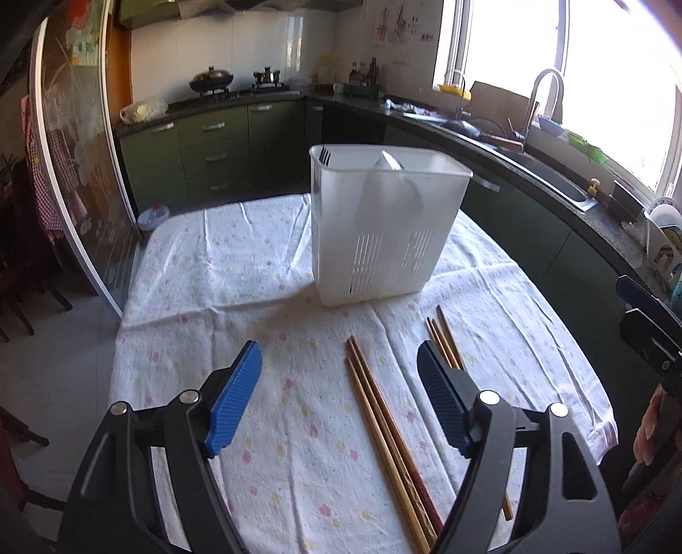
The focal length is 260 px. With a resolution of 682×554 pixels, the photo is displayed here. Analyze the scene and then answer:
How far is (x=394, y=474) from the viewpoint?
6.36 inches

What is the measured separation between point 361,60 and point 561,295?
1.985 metres

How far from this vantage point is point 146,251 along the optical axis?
0.332 metres

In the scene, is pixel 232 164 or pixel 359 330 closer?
pixel 359 330

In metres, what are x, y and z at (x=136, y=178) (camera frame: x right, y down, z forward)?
(-1.318, -0.654, 1.235)

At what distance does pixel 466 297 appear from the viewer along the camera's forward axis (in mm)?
314

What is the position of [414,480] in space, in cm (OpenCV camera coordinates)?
(6.0, 16.0, 15.7)

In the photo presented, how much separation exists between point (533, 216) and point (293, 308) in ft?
2.103

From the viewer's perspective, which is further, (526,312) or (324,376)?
(526,312)

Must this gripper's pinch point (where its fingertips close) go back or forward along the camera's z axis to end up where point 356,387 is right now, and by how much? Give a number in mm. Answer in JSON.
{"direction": "forward", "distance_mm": 91}

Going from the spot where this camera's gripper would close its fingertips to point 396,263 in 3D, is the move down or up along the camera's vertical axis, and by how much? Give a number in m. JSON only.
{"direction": "up", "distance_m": 0.051}

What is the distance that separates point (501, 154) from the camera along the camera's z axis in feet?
2.438

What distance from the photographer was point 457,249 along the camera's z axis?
38.7 cm

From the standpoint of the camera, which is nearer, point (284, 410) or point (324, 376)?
point (284, 410)

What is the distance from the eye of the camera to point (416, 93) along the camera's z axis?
131.1 cm

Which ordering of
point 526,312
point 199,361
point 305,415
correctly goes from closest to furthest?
point 305,415 < point 199,361 < point 526,312

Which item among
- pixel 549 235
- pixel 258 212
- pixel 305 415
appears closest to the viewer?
pixel 305 415

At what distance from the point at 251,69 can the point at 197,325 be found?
2.205m

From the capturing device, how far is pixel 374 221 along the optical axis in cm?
21.5

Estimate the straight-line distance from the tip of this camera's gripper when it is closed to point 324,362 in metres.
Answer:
0.116

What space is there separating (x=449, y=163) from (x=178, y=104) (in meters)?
2.142

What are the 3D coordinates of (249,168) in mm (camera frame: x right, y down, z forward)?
(-627, -772, 1648)

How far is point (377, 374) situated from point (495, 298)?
0.207 m

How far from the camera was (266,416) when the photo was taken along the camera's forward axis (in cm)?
19.5

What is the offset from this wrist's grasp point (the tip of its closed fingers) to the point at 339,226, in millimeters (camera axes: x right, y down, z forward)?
(1, -78, 80)

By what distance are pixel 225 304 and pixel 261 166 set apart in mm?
1687

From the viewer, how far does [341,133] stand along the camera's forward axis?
4.083 feet
